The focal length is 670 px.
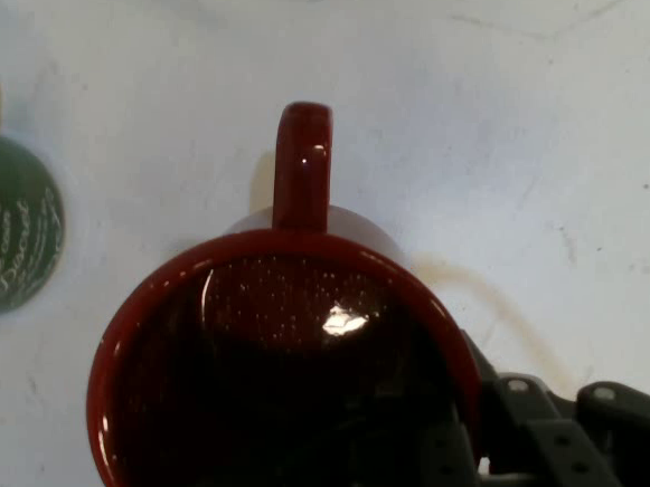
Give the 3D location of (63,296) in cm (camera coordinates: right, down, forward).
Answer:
(-10.8, 2.2, 28.0)

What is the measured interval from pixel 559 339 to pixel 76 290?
19.7 cm

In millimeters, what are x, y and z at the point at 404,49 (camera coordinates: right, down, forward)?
(32, -79, 277)

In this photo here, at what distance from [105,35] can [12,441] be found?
17.3cm

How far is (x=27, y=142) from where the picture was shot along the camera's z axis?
0.931ft

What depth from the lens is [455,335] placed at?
0.477 ft

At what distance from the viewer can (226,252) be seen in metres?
0.14

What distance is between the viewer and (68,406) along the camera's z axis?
27.9cm

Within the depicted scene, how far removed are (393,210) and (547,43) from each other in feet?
0.30

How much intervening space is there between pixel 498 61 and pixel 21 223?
19.2 centimetres

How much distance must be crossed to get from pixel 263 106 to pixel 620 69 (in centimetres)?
14.3

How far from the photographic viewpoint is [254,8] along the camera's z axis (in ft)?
0.92

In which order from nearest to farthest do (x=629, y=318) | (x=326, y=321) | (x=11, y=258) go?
(x=326, y=321) → (x=11, y=258) → (x=629, y=318)

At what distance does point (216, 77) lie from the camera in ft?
0.92

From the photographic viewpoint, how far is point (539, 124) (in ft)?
0.90

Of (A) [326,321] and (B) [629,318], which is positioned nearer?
(A) [326,321]

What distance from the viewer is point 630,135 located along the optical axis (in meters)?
0.27

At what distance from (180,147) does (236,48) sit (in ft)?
0.15

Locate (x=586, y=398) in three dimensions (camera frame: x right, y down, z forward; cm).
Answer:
(5.3, 3.1, 13.8)

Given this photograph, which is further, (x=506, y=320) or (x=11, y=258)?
(x=506, y=320)

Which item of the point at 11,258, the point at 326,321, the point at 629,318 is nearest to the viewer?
the point at 326,321

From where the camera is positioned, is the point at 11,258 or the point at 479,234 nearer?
the point at 11,258

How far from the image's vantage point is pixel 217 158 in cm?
28.0
